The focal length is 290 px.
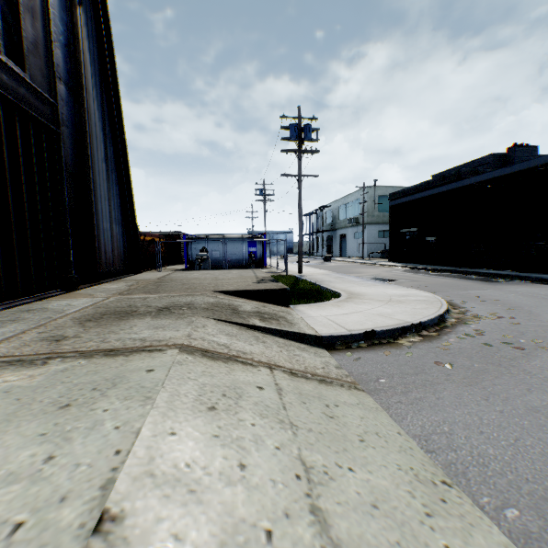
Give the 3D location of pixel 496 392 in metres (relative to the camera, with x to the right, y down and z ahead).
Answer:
(2.72, 1.45, 3.51)

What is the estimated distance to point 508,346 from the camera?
511 centimetres

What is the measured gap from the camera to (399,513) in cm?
170

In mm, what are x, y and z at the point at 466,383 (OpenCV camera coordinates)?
(2511, 1434, 3747)

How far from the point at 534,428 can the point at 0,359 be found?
5.41 meters

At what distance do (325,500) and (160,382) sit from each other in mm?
1532

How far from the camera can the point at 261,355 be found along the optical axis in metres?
3.86

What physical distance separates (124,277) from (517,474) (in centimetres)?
1299

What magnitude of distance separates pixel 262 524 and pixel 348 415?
5.38 feet

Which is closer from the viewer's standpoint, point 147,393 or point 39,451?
point 39,451

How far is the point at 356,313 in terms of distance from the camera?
7.12 meters

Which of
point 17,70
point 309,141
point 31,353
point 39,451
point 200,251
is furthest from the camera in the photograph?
point 200,251

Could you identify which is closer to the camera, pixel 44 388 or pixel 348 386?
pixel 44 388

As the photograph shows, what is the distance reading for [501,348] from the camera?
16.3ft

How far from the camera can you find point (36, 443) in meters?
1.70

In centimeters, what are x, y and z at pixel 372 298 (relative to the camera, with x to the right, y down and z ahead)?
(311, 78, 913)

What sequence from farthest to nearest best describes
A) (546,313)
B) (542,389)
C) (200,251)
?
(200,251)
(546,313)
(542,389)

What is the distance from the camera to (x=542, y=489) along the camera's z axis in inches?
82.1

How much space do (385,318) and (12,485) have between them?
6.32 metres

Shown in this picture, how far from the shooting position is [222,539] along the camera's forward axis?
4.13 feet

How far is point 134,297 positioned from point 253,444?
6046 millimetres

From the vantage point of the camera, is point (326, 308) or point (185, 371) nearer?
point (185, 371)

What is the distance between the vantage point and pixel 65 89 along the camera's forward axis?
9.04 m
